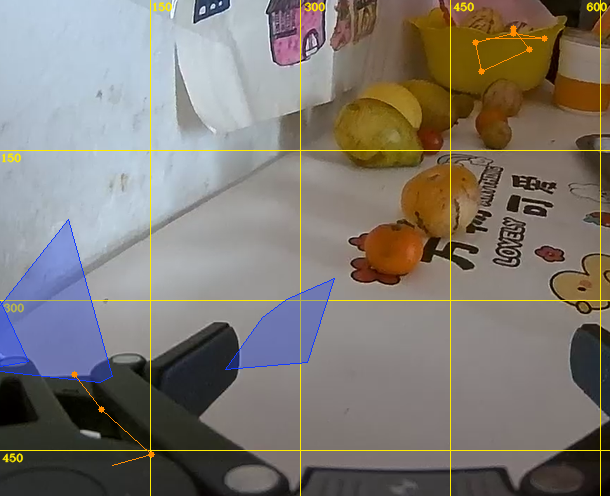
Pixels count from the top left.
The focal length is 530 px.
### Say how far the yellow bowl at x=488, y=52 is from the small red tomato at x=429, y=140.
Roughly 22.1 cm.

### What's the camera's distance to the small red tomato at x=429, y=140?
Depth: 43.3 cm.

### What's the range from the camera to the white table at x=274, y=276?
Maybe 27.0 cm.

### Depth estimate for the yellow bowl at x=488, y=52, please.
Its depth is about 56.4 cm.

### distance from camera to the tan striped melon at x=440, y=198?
Close to 28.5 cm.

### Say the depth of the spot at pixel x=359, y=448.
17.4 cm or so.

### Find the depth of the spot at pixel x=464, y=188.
Close to 28.9 cm.

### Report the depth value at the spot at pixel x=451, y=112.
Somewhere near 46.9 cm.

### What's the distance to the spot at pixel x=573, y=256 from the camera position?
The depth is 28.2 cm.

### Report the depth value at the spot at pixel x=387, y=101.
The spot at pixel x=387, y=101 sits about 42.7 cm away.

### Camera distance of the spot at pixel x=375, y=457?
17.0 cm from the camera.

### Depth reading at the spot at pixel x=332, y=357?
I'd estimate 21.6 cm.

